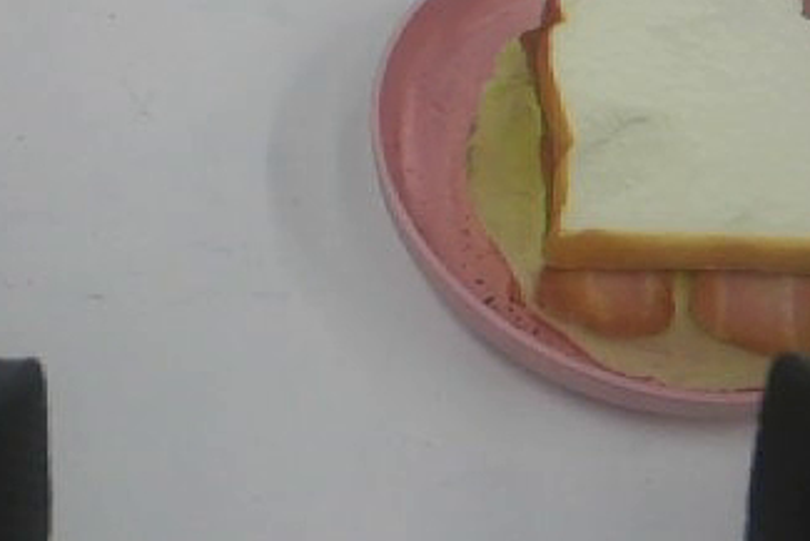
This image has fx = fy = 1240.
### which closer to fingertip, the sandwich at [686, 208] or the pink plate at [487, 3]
sandwich

